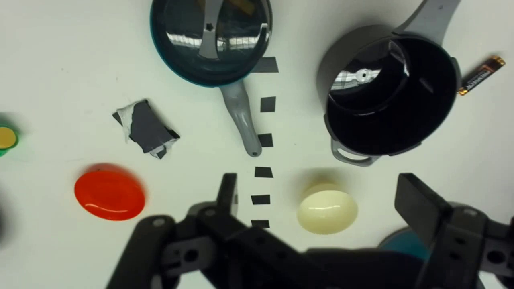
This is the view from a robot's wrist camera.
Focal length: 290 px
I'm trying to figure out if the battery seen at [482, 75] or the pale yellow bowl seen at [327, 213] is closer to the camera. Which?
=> The battery
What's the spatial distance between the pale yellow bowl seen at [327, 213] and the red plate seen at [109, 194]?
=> 31.6 centimeters
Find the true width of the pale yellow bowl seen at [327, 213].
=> 7.6 centimeters
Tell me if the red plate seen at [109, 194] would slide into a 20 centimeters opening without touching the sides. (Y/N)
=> Y
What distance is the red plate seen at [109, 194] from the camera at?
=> 42.4 centimeters
